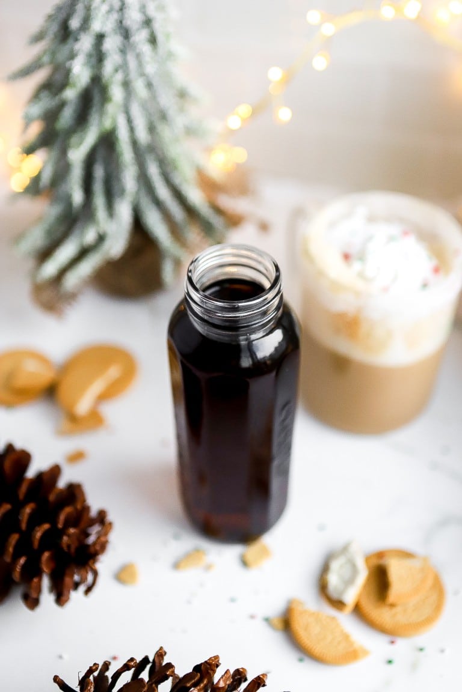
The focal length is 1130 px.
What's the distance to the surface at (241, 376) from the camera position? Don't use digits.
twenty inches
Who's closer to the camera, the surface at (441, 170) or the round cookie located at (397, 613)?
the round cookie located at (397, 613)
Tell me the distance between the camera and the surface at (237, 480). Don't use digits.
twenty-two inches
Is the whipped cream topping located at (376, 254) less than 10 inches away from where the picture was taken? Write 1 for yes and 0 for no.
0
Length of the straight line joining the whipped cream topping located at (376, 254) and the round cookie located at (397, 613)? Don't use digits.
seven inches
